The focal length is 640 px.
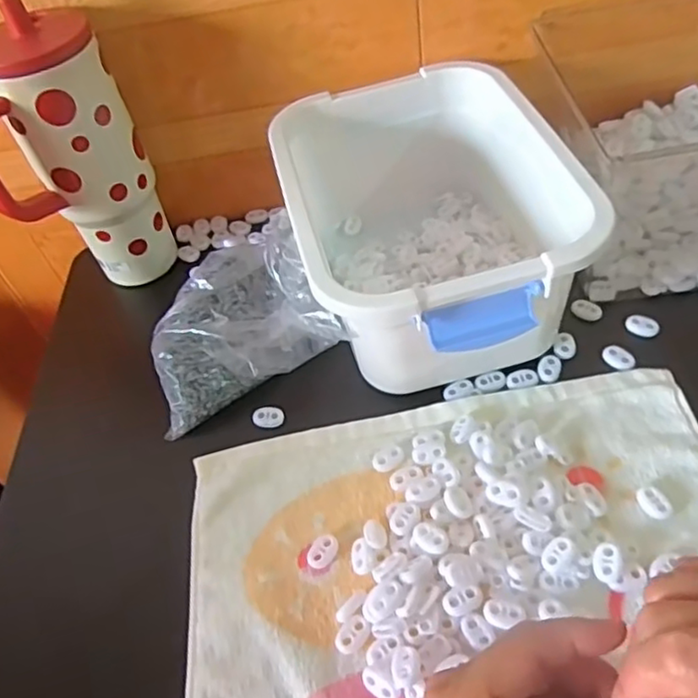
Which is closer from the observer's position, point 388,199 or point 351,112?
point 351,112

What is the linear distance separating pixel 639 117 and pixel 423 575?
0.432 metres

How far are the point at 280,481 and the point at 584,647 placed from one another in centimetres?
23.4

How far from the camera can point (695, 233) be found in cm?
51.3

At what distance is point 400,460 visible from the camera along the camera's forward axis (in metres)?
0.431

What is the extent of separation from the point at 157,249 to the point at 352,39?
24.5 centimetres

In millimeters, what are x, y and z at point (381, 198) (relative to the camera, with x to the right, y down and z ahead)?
(30, -140, 594)

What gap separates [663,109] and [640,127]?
0.037 meters

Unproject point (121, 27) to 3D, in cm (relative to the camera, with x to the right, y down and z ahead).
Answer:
(-17.9, -25.3, 50.5)

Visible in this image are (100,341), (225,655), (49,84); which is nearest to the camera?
(225,655)

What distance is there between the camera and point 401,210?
60.2 centimetres

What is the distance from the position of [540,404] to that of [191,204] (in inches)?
15.89

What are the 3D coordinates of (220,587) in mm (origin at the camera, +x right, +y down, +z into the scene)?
(-78, 146, 394)

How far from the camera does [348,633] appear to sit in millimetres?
363

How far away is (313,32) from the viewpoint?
510 millimetres

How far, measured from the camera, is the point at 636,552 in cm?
37.3

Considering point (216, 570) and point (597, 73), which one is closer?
point (216, 570)

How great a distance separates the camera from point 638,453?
1.351 feet

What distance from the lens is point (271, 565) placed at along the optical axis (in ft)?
1.304

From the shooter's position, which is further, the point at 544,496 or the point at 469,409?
the point at 469,409

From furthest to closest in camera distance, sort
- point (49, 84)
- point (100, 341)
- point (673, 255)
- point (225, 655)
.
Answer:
point (100, 341)
point (673, 255)
point (49, 84)
point (225, 655)

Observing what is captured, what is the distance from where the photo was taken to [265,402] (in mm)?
491

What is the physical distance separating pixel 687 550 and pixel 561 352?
0.518 ft
